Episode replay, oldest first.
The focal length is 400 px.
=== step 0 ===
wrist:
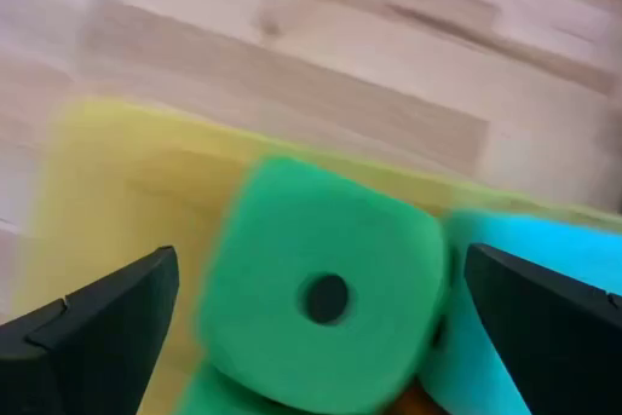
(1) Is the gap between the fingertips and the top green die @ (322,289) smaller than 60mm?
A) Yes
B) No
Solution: A)
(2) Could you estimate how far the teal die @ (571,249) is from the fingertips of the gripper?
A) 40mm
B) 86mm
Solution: B)
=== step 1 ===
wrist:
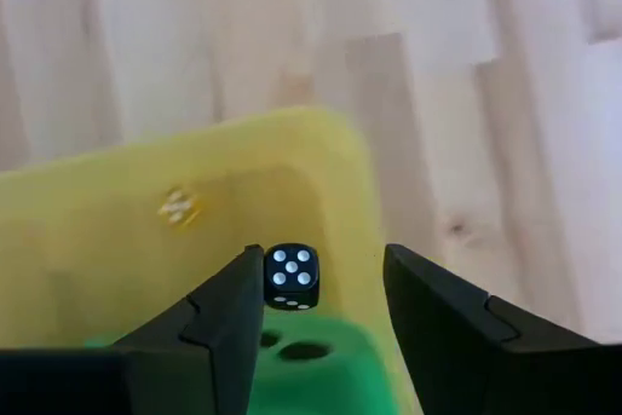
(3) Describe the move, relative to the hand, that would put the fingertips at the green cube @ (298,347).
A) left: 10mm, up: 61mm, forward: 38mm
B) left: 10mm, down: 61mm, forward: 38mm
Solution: B)
